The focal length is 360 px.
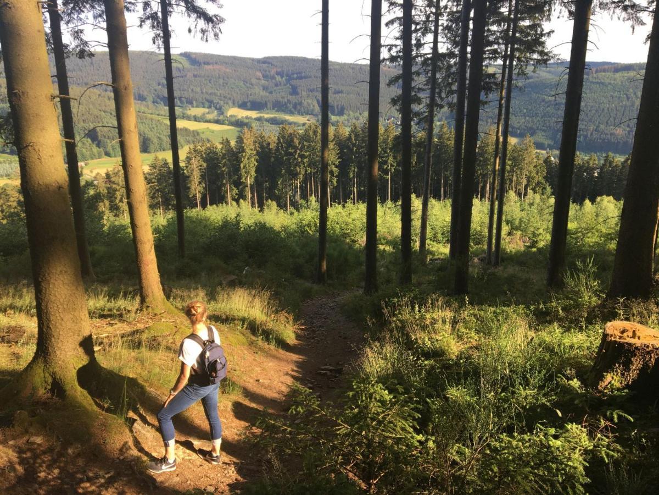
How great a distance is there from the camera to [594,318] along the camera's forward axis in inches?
249

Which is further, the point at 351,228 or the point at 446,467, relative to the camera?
the point at 351,228

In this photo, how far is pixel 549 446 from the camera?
291 cm

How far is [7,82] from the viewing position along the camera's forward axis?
3.56 m

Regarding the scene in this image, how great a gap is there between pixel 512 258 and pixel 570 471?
64.2 feet

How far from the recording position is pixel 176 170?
49.8 ft

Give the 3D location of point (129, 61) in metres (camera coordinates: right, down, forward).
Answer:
(-3.81, -3.54, 6.86)

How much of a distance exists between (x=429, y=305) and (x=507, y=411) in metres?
4.48

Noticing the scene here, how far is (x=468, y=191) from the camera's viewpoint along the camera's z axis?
929 cm

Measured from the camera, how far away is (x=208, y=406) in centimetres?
392

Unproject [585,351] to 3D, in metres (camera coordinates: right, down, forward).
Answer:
(3.41, 1.38, 4.79)

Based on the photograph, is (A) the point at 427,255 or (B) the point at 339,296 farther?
(A) the point at 427,255

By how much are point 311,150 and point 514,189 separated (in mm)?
35476

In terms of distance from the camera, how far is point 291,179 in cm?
6197

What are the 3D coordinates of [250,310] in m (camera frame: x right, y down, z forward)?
(-2.13, 1.69, 9.66)

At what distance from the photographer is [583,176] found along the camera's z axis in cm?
6369

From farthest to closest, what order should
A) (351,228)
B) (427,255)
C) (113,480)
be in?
1. (351,228)
2. (427,255)
3. (113,480)

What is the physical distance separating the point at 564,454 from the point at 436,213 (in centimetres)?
3106

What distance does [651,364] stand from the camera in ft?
12.0

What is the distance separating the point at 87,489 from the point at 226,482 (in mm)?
1253

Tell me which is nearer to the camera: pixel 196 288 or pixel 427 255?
pixel 196 288

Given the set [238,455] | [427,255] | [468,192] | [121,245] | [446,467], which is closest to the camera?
[446,467]

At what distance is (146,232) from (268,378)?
12.1 feet
